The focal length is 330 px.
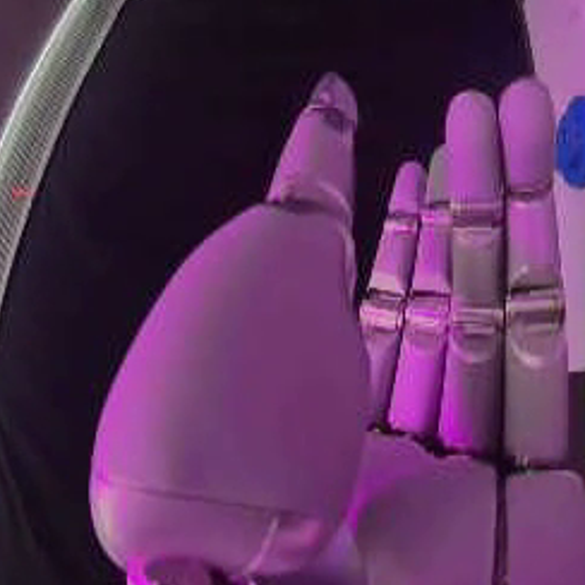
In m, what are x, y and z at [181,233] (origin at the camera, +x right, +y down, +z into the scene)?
(-0.295, -0.119, 0.822)

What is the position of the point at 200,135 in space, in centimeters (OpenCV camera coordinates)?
(-26.8, -35.0, 85.3)

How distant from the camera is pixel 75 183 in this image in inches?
42.79

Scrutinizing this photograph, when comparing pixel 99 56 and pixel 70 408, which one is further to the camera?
pixel 99 56

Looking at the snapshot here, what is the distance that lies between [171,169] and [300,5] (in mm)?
548

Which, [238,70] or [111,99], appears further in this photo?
[111,99]

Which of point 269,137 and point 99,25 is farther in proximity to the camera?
point 99,25

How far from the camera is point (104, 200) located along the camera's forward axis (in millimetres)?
986

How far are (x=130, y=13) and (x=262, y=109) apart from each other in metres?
1.07

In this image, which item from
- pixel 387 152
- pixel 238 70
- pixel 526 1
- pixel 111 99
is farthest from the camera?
pixel 111 99

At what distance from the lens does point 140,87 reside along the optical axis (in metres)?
1.03

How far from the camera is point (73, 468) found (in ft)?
2.84

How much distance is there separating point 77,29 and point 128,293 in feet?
3.97

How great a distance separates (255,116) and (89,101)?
93.9 centimetres

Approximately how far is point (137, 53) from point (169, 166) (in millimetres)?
588

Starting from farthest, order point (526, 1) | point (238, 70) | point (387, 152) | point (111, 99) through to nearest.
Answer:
point (111, 99)
point (238, 70)
point (387, 152)
point (526, 1)

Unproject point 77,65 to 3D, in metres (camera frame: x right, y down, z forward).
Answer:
(-1.082, -0.845, 1.237)

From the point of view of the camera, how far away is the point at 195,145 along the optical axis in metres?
0.85

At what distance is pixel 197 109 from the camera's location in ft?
2.88

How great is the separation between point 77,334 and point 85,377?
12.0 cm

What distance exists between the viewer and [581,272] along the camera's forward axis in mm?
195

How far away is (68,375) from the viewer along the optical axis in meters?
0.93

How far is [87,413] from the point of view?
870 millimetres
